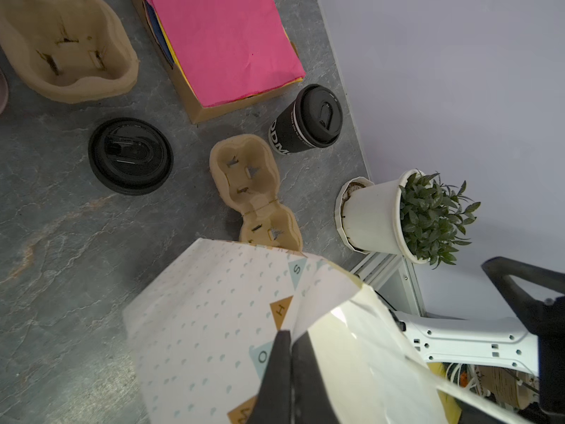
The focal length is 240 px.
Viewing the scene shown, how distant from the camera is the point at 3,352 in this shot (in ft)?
0.798

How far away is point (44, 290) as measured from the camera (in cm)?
26.2

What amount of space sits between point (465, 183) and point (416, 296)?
39.5 centimetres

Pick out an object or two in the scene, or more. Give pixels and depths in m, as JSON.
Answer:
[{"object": "brown pulp cup carrier", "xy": [254, 190], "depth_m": 0.372}, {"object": "lidded black coffee cup", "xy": [310, 121], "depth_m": 0.336}, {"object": "potted plant", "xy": [402, 213], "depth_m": 0.409}]

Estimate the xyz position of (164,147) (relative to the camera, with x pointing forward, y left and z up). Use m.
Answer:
(0.306, 0.151, 0.077)

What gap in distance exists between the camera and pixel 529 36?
35.4 centimetres

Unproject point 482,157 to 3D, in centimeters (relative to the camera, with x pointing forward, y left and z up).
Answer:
(45.2, -38.5, 9.9)

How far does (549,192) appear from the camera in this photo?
40.9 cm

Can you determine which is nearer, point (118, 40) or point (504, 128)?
point (118, 40)

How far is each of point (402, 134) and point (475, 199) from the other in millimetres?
197

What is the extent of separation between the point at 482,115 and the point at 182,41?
0.510m

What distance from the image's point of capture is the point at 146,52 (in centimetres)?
33.1

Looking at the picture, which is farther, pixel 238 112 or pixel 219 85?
pixel 238 112

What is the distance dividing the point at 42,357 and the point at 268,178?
32.4 centimetres

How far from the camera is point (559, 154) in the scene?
0.382 metres

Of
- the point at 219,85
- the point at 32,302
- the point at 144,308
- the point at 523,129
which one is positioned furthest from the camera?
the point at 523,129

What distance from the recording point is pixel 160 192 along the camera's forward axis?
1.085 ft

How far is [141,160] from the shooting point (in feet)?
0.954
